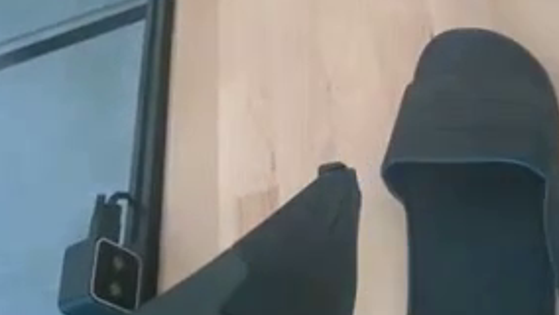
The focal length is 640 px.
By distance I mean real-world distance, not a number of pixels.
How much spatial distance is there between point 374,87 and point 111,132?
1.412 m

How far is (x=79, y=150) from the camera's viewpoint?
5.968 ft

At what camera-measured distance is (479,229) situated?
370 millimetres

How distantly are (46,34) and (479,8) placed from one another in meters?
1.918

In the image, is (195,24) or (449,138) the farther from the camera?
(195,24)

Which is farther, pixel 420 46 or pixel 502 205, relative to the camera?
pixel 420 46

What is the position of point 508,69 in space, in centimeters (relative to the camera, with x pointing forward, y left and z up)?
(39.9, -15.0, 5.7)

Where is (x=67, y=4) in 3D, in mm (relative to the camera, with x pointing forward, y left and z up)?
(2206, 678, 504)

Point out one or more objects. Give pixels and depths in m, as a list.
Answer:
- loose slide (467, 215): 0.377 m

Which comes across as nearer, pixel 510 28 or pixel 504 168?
pixel 504 168

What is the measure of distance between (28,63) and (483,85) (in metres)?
1.963

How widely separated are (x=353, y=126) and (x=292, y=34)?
0.121m

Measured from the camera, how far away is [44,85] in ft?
6.658

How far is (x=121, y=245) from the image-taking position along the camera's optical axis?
1.587 ft

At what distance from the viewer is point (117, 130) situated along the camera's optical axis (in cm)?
180.1

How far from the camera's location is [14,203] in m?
1.817

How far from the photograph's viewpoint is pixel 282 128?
0.509 meters

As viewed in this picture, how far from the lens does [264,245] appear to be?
0.077 metres
